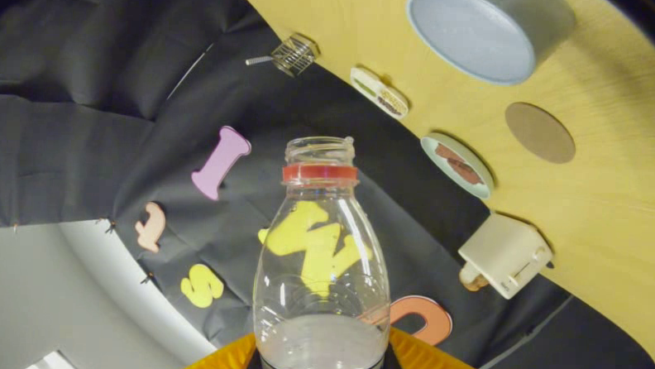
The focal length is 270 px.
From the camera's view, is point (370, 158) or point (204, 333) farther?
point (204, 333)

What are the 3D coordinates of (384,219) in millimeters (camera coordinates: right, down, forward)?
(174, 120, 808)

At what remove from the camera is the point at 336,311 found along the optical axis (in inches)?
3.45

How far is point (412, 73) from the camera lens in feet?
1.309

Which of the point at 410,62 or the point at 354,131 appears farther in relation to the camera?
the point at 354,131

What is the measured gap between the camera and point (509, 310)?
70.9cm

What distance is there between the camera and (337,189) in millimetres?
102

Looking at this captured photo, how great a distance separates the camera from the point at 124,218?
3.720 ft

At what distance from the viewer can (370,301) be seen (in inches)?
3.63

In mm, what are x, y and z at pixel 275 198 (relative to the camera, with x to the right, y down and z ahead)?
(-174, 54, 902)

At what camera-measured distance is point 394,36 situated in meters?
0.317

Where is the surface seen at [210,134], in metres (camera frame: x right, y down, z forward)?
(-0.435, -0.230, 0.947)

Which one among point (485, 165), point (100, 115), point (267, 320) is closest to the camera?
point (267, 320)

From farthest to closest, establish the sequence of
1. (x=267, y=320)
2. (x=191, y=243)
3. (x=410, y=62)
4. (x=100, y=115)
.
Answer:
(x=191, y=243), (x=100, y=115), (x=410, y=62), (x=267, y=320)

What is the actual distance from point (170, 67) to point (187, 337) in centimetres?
164.7

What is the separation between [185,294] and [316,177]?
134.1 cm

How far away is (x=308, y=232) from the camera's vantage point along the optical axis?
9.5cm

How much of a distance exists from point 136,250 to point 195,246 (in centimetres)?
47.3

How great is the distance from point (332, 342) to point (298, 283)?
30 millimetres

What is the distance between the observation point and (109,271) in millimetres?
1292

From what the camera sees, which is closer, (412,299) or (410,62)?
(410,62)

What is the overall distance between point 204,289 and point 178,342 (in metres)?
0.737

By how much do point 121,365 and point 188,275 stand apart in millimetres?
944
